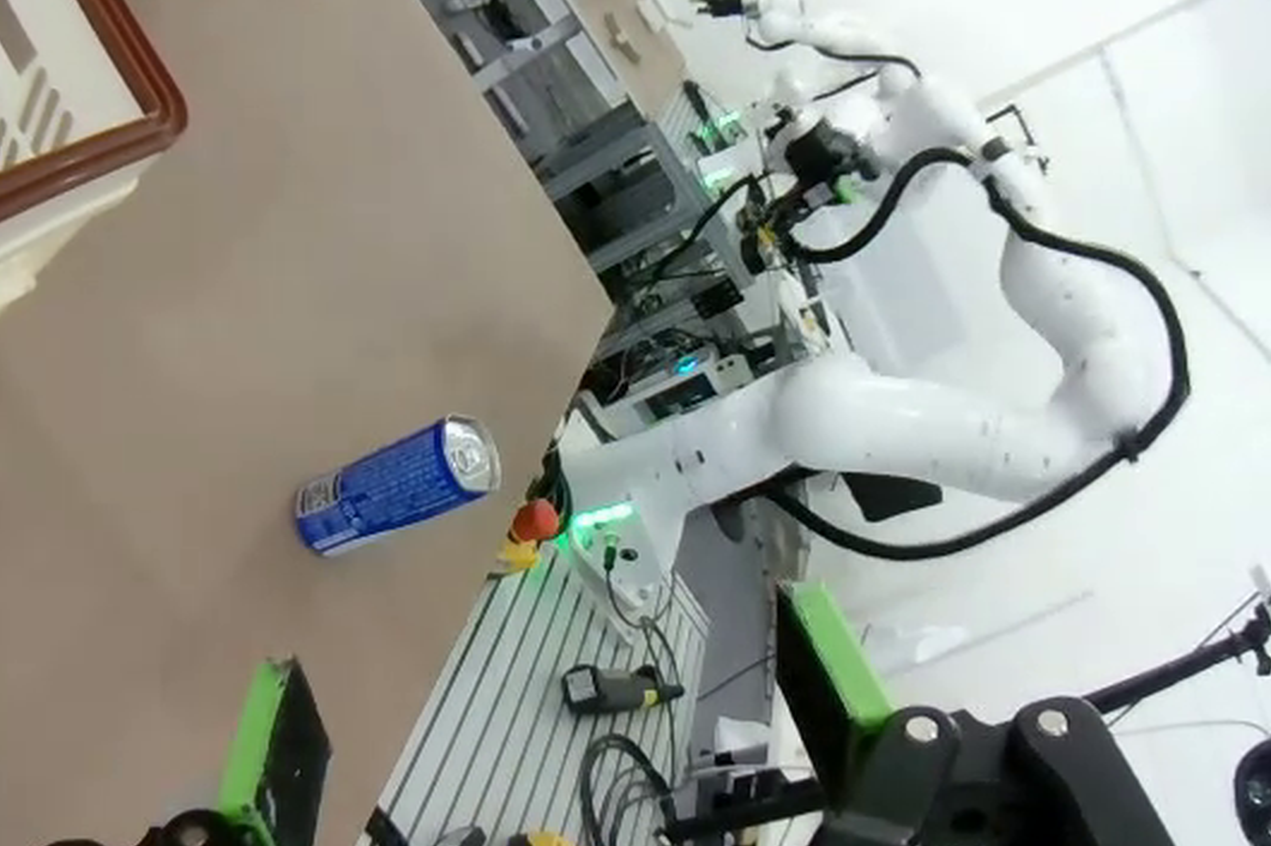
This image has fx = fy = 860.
breadth of the can seen at (x=435, y=470):
4.7 centimetres
